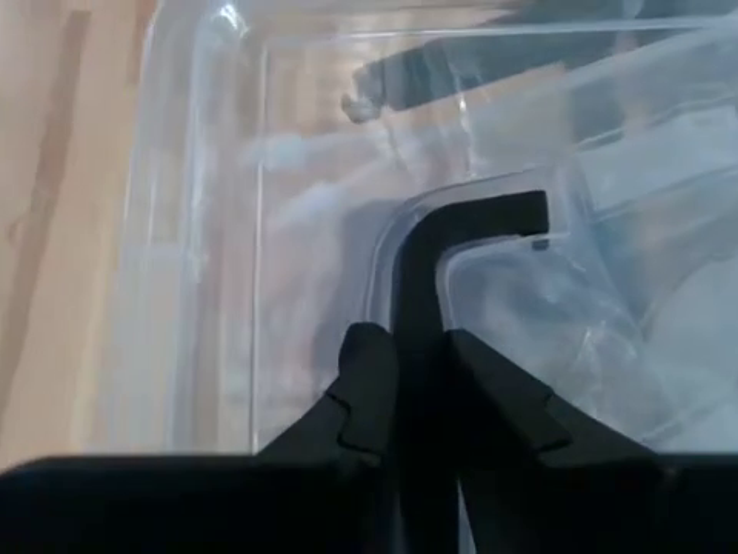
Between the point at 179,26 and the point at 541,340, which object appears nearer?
the point at 541,340

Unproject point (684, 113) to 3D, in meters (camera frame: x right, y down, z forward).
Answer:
(0.176, -0.091, 0.274)

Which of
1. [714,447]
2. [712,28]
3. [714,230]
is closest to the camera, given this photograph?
[714,447]

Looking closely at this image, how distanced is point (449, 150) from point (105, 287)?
201 millimetres

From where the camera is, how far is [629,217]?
0.258 meters

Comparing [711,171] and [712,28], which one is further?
[712,28]

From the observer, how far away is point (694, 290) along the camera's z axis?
0.819 ft

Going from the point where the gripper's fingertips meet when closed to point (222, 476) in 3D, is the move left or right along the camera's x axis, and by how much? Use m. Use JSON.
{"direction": "left", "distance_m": 0.022}

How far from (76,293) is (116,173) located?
0.071m

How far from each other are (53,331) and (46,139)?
11.6cm

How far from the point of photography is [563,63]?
0.284 m

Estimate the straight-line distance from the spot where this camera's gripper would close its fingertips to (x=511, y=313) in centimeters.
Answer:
15.0

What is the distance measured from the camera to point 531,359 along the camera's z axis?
0.239 metres

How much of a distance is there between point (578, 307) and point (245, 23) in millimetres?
258

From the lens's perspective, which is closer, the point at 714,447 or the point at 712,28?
the point at 714,447

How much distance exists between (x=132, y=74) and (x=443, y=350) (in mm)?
292

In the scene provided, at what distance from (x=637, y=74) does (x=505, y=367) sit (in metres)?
0.270

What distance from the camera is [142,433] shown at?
0.812 feet

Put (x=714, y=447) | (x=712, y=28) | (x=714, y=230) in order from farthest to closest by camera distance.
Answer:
(x=712, y=28) > (x=714, y=230) > (x=714, y=447)

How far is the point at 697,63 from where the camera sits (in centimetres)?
28.3

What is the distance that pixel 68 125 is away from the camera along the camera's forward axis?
11.61 inches

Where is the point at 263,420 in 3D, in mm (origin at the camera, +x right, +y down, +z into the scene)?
(-51, 70, 243)

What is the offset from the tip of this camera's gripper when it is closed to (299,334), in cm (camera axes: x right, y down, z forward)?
(-4.7, 1.1, 14.2)

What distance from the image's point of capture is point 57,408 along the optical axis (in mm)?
252

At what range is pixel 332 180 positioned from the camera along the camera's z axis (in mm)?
274

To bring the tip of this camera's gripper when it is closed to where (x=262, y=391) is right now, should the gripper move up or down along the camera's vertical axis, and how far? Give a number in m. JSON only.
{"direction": "down", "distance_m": 0.038}

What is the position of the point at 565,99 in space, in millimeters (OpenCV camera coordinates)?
(110, -100, 278)
